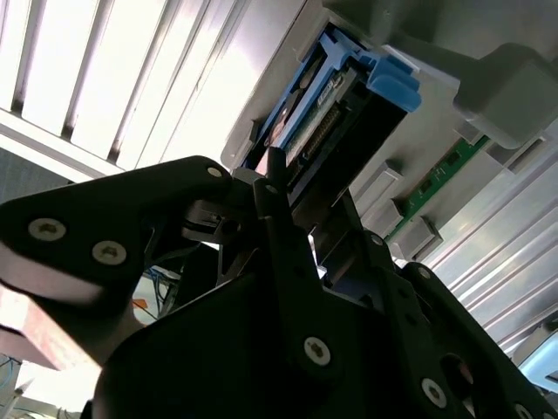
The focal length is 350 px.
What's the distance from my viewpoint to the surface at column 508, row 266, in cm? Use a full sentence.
The surface at column 508, row 266 lies at roughly 35.0 cm from the camera.
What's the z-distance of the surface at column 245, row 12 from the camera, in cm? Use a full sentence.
The distance between the lens and the surface at column 245, row 12 is 23.6 cm.
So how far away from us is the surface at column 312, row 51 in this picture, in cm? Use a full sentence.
The estimated depth of the surface at column 312, row 51 from the camera is 21.5 cm.
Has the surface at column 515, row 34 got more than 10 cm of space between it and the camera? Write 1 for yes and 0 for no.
1
